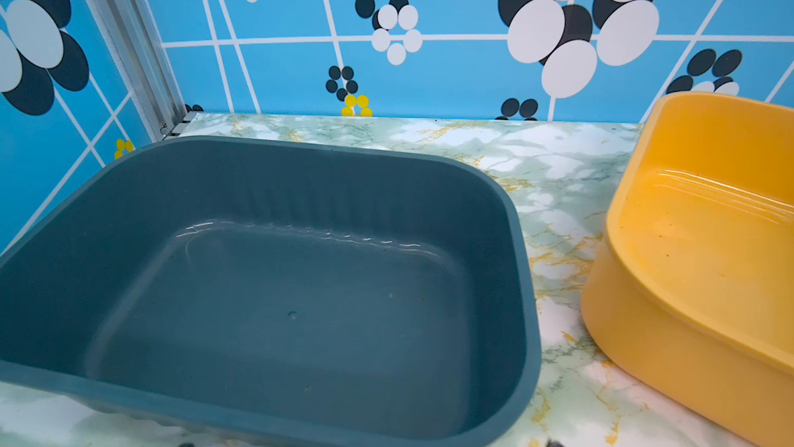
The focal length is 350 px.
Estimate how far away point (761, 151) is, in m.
0.27
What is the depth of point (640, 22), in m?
0.35
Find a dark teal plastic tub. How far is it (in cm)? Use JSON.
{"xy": [278, 293], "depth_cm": 23.1}
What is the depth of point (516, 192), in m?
0.30
